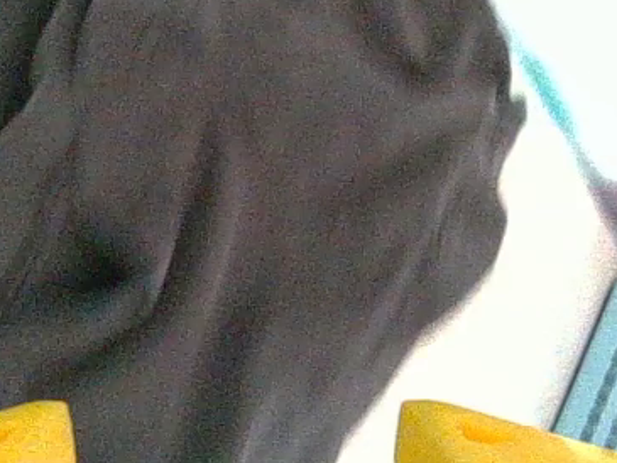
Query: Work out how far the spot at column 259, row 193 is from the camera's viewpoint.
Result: 9.0 in.
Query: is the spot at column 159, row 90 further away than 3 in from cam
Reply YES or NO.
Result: YES.
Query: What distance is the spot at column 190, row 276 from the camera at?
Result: 8.3 in.
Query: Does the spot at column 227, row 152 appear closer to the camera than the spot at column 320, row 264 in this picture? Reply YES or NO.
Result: YES.
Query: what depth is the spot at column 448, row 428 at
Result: 3.3 in.
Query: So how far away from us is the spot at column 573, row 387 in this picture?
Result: 20.5 in.
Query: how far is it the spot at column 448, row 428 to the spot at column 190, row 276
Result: 5.5 in.
